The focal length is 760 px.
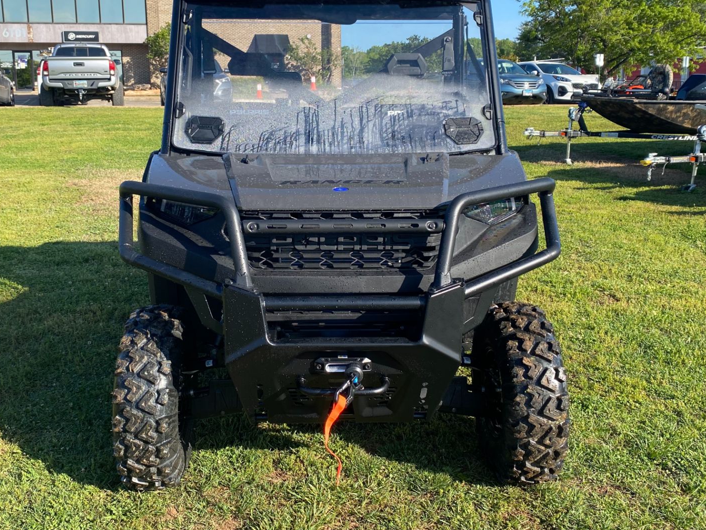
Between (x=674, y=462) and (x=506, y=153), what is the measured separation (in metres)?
1.51

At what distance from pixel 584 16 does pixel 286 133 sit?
3005cm

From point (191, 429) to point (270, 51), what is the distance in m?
1.77

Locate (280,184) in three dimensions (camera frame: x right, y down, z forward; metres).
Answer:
(-0.27, -0.30, 2.83)

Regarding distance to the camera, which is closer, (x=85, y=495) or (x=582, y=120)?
(x=85, y=495)

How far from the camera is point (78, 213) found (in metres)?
8.12

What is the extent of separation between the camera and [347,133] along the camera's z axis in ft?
11.3

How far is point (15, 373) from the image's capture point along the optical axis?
13.3ft

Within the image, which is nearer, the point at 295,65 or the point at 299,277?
the point at 299,277

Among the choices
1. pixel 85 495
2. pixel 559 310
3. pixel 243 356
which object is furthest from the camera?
pixel 559 310

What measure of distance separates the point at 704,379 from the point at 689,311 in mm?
1124

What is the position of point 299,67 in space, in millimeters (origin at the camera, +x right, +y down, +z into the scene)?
(-253, -940, 3583)

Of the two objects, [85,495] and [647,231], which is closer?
[85,495]

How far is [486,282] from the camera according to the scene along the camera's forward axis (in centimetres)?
268

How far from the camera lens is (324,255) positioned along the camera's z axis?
2686 mm

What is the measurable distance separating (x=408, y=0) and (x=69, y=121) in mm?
15215

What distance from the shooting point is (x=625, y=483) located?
3.18 metres

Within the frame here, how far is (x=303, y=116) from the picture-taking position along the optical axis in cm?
350

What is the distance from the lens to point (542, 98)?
921 inches

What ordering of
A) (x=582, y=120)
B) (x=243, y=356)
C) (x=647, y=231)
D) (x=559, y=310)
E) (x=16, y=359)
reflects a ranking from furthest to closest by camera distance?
(x=582, y=120) → (x=647, y=231) → (x=559, y=310) → (x=16, y=359) → (x=243, y=356)

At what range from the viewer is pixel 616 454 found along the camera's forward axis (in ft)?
11.1

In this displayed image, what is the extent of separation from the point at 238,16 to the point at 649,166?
25.5ft

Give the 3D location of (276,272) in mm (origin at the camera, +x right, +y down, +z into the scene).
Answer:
(-266, 27, 2624)
